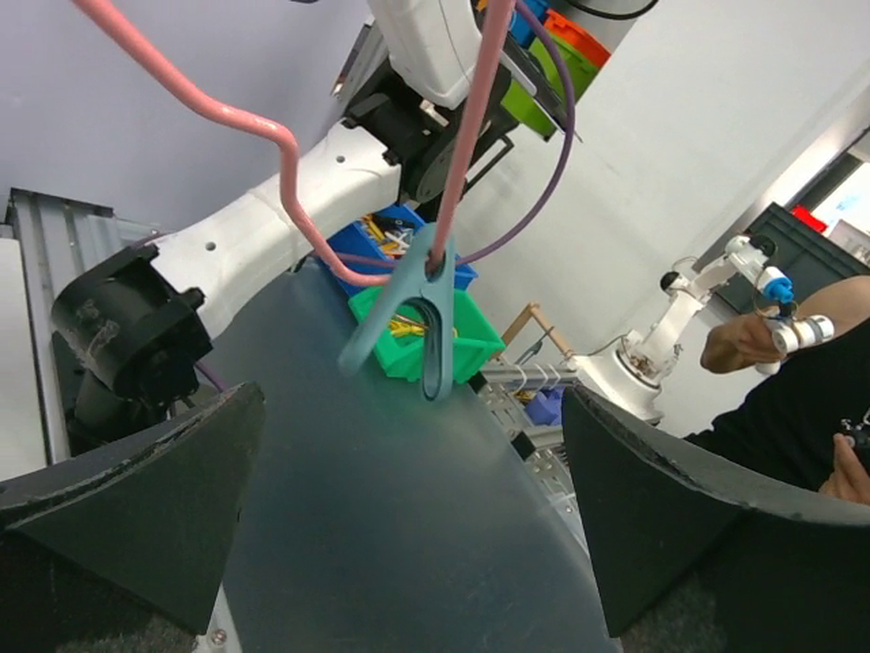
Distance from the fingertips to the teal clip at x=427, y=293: 1.5 in.
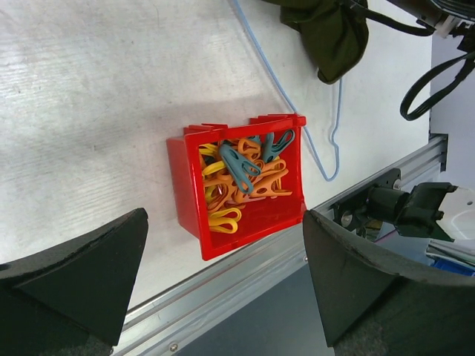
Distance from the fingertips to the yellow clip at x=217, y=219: 6.1 in.
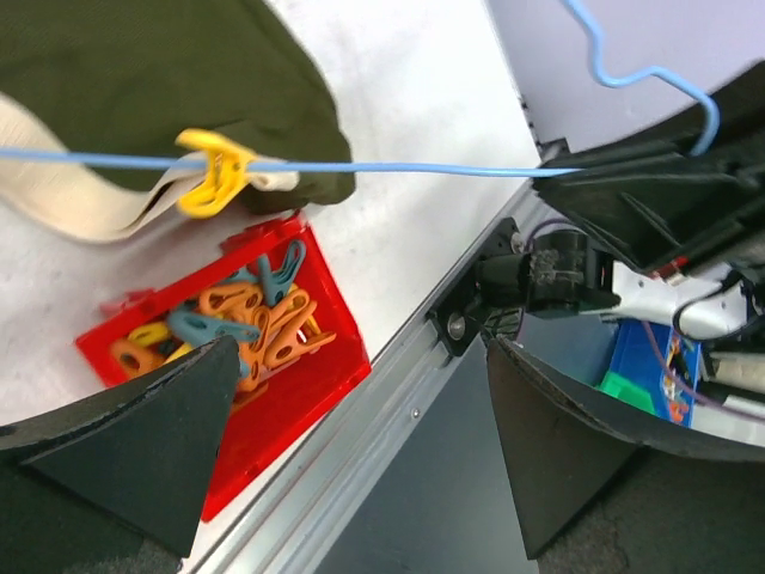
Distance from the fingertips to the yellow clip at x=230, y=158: 4.4 in.
